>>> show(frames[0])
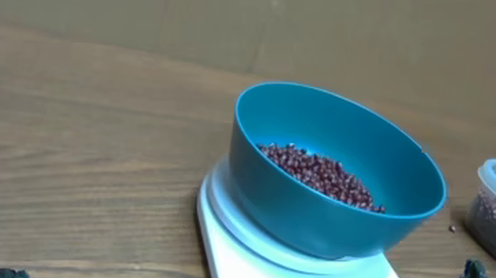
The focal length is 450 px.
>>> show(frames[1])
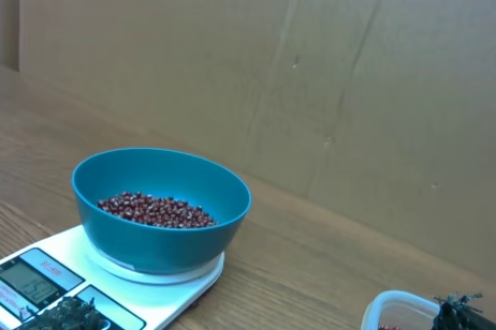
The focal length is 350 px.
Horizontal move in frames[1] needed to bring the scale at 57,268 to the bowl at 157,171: right.
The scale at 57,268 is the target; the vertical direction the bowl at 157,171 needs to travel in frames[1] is down.
